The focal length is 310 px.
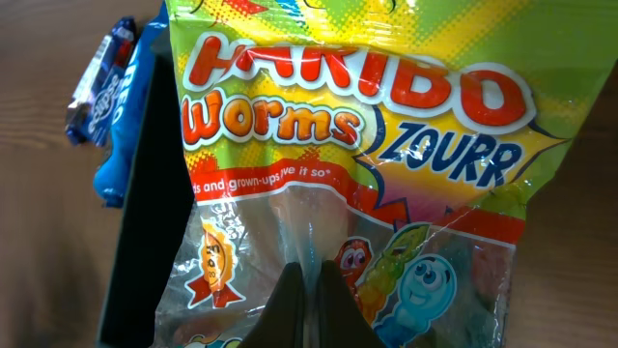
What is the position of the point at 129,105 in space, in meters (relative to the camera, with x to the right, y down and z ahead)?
(-0.148, -0.056, 0.261)

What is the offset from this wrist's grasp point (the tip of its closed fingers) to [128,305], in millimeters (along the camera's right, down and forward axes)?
(-106, 45, 91)

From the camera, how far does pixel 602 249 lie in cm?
15.8

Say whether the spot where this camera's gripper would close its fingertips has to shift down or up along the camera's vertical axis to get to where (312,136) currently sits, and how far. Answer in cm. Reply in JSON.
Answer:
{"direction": "up", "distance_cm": 4.7}

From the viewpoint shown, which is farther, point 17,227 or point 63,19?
point 63,19

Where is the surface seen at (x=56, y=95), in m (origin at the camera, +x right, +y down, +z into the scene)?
(-0.305, -0.094, 0.379)

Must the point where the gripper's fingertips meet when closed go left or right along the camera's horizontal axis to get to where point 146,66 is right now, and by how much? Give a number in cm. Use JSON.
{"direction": "left", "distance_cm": 13.7}

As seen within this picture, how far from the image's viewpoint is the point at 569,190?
0.168m

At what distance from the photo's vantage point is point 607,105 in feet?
0.553

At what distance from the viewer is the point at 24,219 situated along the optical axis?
35.2cm

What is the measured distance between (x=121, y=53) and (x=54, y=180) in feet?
0.527

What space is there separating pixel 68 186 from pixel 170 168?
205 millimetres

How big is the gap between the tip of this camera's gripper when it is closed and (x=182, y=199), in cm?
15.6

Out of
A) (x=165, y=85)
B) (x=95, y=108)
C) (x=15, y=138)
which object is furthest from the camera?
(x=15, y=138)

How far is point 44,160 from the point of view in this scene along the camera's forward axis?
0.360 meters

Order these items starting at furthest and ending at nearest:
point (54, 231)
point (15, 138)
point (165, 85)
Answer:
point (15, 138) → point (54, 231) → point (165, 85)

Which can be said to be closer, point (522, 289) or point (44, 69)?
point (522, 289)

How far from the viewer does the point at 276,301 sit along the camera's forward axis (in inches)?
2.85

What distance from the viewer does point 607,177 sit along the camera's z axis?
163mm

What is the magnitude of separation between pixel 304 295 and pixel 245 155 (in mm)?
52

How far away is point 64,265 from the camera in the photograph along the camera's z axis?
0.312 metres

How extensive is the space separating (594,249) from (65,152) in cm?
46.4

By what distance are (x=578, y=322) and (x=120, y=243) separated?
0.249m

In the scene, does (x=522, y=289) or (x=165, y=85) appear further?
(x=165, y=85)

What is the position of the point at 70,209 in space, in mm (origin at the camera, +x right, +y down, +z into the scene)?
(-247, 39, 325)

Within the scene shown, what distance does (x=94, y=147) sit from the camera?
330 mm

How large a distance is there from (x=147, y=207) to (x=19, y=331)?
0.264 m
